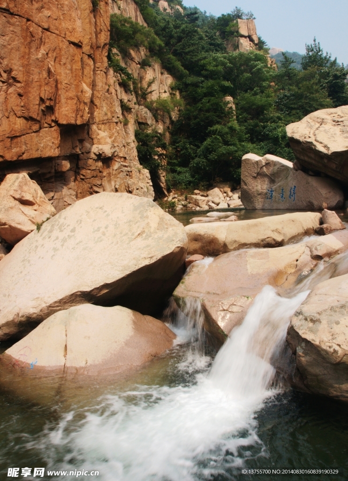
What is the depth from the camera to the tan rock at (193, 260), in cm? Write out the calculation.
Edges: (185, 266), (203, 256)
Actual size across the line of sight ≈ 32.7 cm
Size in the image = sqrt((203 - 185)^2 + (266 - 256)^2) = 21 px
Focal length ≈ 350 px
Depth = focal length * actual size / size in the image = 350 * 32.7 / 21 = 545.0 cm
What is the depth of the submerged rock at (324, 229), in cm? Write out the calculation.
Edges: (315, 232), (331, 227)
Actual size across the line of sight ≈ 28.5 cm
Size in the image = sqrt((331 - 315)^2 + (232 - 227)^2) = 17 px
Depth = focal length * actual size / size in the image = 350 * 28.5 / 17 = 586.8 cm
